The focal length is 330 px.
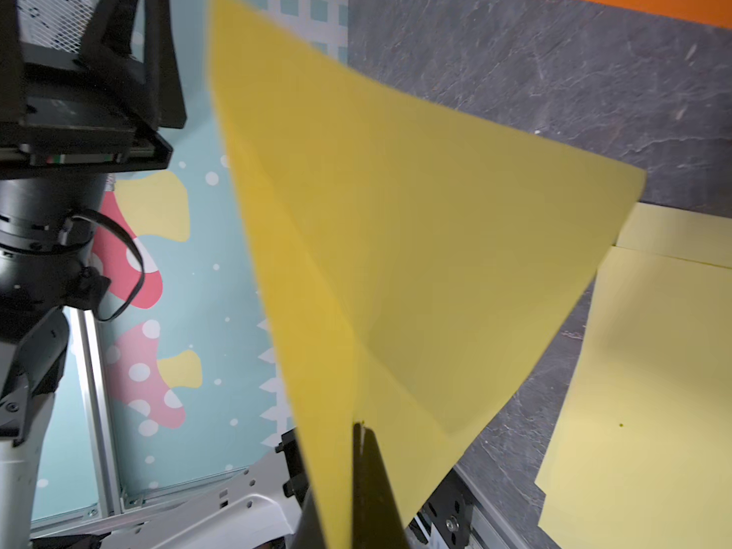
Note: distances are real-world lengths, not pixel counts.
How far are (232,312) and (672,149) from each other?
1.939 feet

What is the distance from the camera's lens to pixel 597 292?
0.21 metres

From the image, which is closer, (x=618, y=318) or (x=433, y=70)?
(x=618, y=318)

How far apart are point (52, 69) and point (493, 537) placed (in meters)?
0.43

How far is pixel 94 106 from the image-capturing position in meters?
0.17

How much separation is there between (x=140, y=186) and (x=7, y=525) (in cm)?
41.7

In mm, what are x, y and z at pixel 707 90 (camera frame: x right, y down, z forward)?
(152, -77, 158)

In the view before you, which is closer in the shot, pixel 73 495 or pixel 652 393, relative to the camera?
pixel 652 393

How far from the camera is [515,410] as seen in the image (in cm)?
26.7

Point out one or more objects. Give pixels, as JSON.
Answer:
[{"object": "pale yellow sheet", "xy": [417, 264]}]

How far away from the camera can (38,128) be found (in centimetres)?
13.4

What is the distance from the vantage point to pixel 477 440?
1.018 ft

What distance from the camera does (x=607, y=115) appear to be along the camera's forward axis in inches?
7.68

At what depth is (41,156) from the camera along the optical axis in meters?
0.14

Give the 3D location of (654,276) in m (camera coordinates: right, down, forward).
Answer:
(0.146, 0.001, 0.180)

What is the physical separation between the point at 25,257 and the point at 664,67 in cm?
35.5

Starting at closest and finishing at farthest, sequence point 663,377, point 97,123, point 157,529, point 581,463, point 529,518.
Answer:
point 97,123, point 663,377, point 581,463, point 529,518, point 157,529

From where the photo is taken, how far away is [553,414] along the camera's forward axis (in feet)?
0.78
